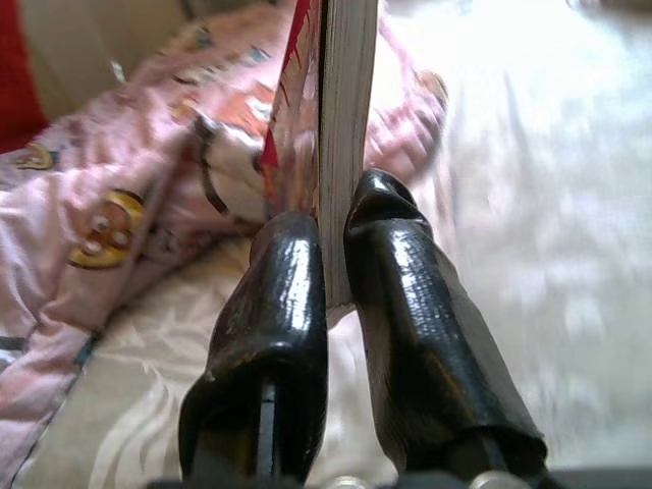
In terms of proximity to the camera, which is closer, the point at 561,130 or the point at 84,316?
the point at 84,316

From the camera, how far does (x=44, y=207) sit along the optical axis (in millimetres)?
359

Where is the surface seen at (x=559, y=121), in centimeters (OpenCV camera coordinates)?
(26.6, -13.5, 44.9)

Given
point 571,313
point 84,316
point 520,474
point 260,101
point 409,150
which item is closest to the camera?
point 520,474

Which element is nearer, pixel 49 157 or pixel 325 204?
pixel 325 204

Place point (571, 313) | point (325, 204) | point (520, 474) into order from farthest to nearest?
point (571, 313)
point (325, 204)
point (520, 474)

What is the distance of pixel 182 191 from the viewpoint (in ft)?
1.227

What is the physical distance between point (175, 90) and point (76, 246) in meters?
0.585

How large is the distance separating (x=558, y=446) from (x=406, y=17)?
3.224 feet

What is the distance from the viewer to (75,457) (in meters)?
0.261

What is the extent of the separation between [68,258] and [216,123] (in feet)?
0.568

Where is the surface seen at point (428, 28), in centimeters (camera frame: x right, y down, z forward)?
(22.5, -45.0, 84.6)

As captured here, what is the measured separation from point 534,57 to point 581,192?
0.355 meters

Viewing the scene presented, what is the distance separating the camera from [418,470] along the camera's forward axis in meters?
0.070

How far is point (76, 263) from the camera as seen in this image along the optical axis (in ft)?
1.121

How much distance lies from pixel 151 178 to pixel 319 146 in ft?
1.034

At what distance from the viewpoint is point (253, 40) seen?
0.989m

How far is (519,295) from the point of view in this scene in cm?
28.3

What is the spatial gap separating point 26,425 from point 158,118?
0.552 metres

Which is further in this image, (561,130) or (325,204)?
(561,130)

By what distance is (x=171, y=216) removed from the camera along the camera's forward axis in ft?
1.218

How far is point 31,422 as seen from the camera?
28.1cm

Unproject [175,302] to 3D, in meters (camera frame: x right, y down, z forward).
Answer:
(-0.126, 0.051, 0.356)
